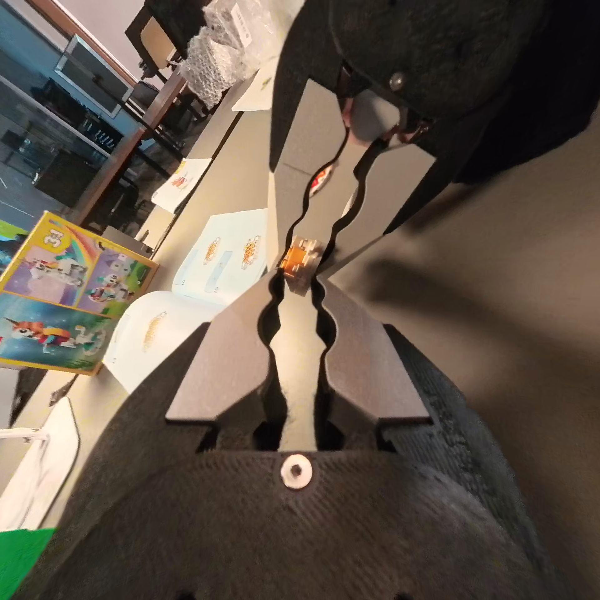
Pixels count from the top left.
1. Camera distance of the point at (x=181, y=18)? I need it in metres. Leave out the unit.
1.470
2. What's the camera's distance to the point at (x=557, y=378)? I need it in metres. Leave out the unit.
0.107
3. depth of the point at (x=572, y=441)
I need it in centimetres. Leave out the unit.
9.8
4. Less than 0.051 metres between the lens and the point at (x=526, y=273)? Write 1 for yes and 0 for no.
0
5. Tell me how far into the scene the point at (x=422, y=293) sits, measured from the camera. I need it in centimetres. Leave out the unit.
15.3
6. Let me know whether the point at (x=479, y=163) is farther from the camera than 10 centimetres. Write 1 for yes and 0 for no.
1
